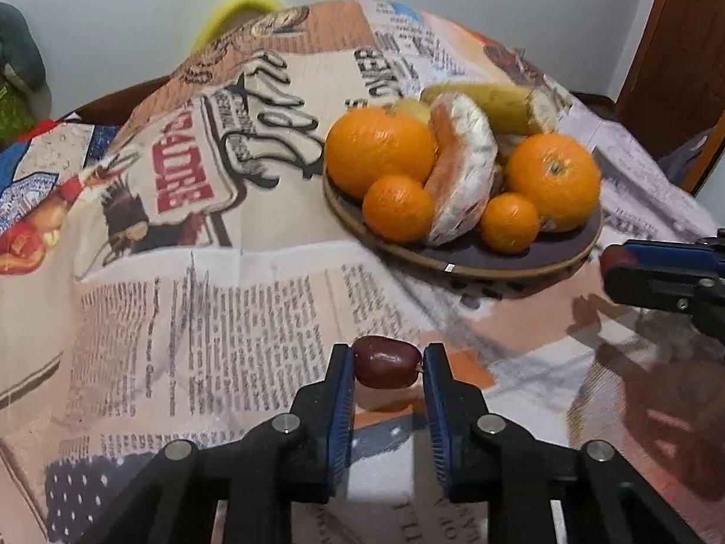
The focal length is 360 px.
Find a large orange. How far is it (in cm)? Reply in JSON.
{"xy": [368, 144], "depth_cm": 18.7}
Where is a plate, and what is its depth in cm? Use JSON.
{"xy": [473, 265], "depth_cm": 18.6}
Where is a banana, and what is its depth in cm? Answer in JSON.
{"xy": [515, 109], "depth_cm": 21.0}
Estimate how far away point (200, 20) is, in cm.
94.7
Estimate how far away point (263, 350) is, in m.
0.147
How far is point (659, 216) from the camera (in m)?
0.274
